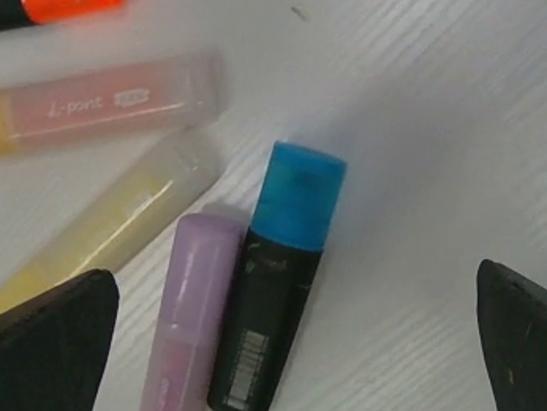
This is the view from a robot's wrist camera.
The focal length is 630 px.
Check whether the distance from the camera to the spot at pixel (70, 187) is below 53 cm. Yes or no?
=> Yes
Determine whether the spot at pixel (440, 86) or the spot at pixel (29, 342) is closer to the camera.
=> Of the spot at pixel (440, 86) and the spot at pixel (29, 342), the one in front from the camera's view is the spot at pixel (29, 342).
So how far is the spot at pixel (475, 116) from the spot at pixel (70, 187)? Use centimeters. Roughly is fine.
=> The distance of the spot at pixel (475, 116) from the spot at pixel (70, 187) is about 15 cm.
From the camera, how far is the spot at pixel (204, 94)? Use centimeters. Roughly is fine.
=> The depth of the spot at pixel (204, 94) is 22 cm.
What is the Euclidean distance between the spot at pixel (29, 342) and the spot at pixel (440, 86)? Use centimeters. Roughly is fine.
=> Going straight from the spot at pixel (29, 342) to the spot at pixel (440, 86) covers 15 cm.
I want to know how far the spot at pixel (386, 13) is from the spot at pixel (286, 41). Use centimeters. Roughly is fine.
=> In the real scene, the spot at pixel (386, 13) and the spot at pixel (286, 41) are separated by 4 cm, point to point.
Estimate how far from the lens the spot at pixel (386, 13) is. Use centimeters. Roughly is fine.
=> The z-distance from the camera to the spot at pixel (386, 13) is 21 cm.
